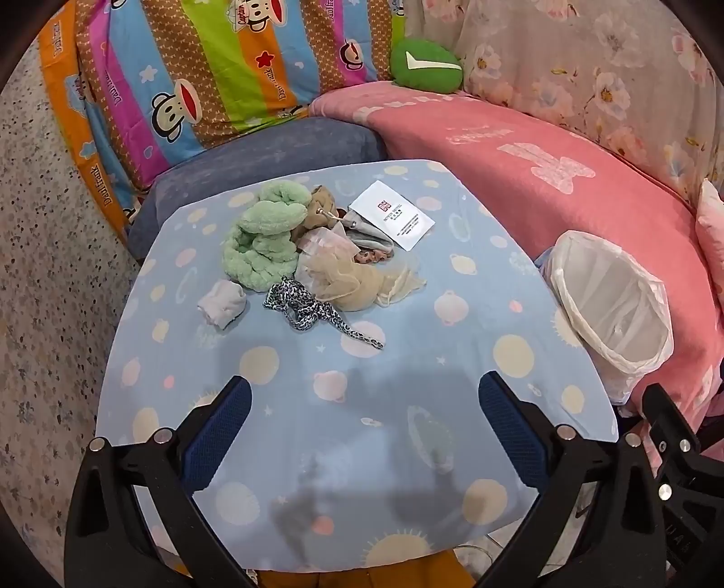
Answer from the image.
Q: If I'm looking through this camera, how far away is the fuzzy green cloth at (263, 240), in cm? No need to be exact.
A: 33 cm.
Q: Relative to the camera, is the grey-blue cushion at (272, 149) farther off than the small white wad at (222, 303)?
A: Yes.
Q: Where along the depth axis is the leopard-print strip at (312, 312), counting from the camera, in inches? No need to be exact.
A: 12 in.
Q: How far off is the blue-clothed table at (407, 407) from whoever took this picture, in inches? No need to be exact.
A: 10 in.
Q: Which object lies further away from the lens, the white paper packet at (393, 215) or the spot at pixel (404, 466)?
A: The white paper packet at (393, 215).
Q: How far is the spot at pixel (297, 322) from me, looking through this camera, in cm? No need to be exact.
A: 32 cm.
